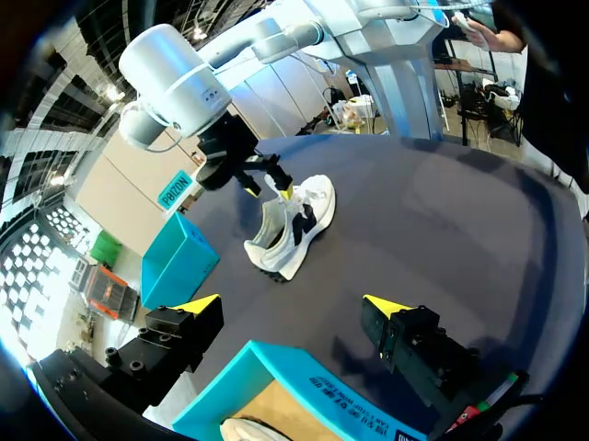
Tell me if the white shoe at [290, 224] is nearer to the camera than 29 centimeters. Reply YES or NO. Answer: NO
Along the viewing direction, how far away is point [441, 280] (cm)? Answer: roughly 25.2 centimeters
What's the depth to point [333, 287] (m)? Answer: roughly 0.361 meters
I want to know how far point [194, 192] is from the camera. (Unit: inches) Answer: roughly 77.1 inches
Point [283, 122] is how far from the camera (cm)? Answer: roughly 249.9 centimeters
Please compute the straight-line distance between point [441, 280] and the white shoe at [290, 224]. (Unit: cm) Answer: roughly 31.2 centimeters
